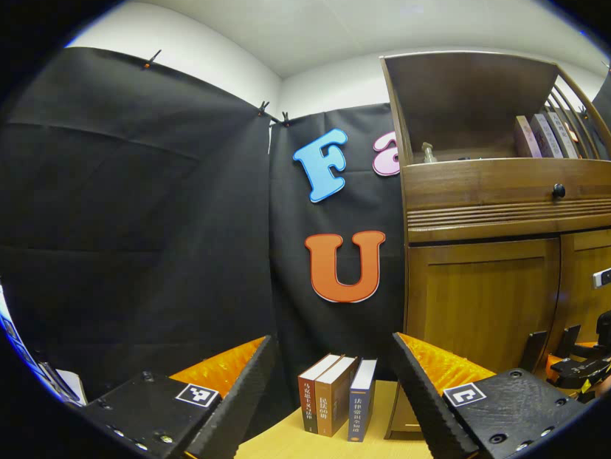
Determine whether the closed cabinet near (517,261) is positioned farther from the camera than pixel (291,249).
nope

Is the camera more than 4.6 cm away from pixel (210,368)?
yep

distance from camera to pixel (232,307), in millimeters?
Roughly 717 mm.

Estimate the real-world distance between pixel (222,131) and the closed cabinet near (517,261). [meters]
~0.911 m

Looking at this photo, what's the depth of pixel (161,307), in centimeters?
54.9 cm.

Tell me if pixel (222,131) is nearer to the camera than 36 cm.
nope

